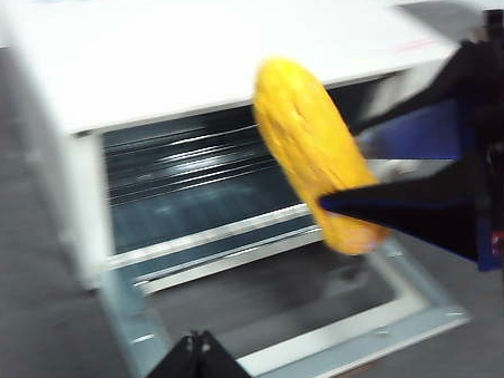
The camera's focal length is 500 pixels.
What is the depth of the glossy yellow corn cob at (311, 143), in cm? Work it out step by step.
True size ~ 12.6 cm
Endpoints: (264, 63), (374, 247)
Apparent size = sqrt((374 - 264)**2 + (247 - 63)**2) = 214 px
Depth = focal length * true size / apparent size = 500 * 12.6 / 214 = 29.4 cm
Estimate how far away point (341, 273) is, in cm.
52.2
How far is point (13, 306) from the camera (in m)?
0.471
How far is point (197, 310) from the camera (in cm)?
48.4
